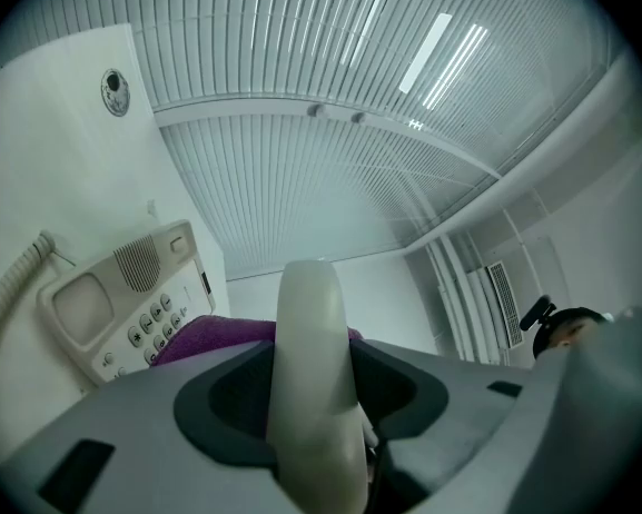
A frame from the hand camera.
The Euclidean distance from pixel (171, 265) to the cream handset seen at (310, 374) measures 21.0 centimetres.
Of pixel (431, 296) and the cream handset seen at (310, 374), the one with the larger depth is pixel (431, 296).
In the depth comparison of pixel (256, 383) and pixel (406, 323), the closer one is pixel (256, 383).
Pixel (257, 231) appears at a camera distance of 71.9 centimetres.
Checking pixel (397, 282) against pixel (171, 265), the one with less depth is pixel (171, 265).
In camera coordinates, pixel (401, 316) has a depth of 150.1 centimetres.
